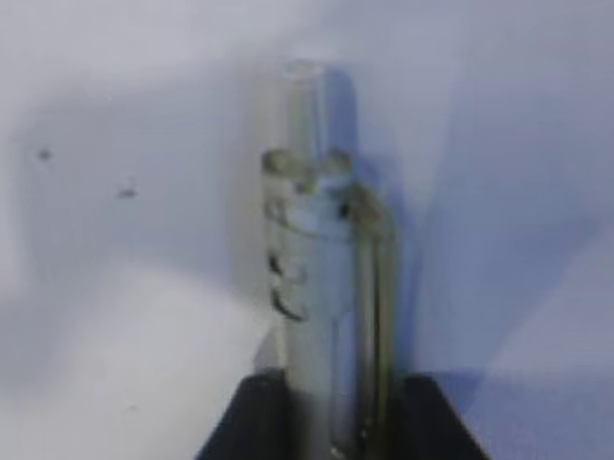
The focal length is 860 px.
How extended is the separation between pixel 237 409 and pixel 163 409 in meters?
0.024

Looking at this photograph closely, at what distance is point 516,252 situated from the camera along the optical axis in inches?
4.35

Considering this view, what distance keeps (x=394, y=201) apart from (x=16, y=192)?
1.99 inches

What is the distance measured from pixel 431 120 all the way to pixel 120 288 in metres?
0.048

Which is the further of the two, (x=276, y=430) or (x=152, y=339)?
(x=152, y=339)

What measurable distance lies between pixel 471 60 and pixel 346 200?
2.3cm

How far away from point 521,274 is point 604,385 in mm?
20

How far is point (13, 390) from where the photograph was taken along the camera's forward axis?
129 millimetres

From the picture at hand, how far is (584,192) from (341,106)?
0.032 meters

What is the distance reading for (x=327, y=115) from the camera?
10.7 centimetres

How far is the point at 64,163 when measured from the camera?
11.5 cm

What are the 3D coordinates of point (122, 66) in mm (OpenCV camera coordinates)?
(-23, -21, 110)

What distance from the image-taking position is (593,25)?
0.327 feet

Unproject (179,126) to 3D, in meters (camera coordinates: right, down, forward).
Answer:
(-0.016, -0.013, 0.111)

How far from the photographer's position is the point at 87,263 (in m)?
0.120

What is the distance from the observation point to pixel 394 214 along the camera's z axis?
0.111 metres

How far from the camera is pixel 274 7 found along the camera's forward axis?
0.343 feet

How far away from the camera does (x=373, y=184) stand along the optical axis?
0.110 meters

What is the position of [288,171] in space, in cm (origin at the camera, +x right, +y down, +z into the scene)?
(-0.2, -0.7, 10.3)
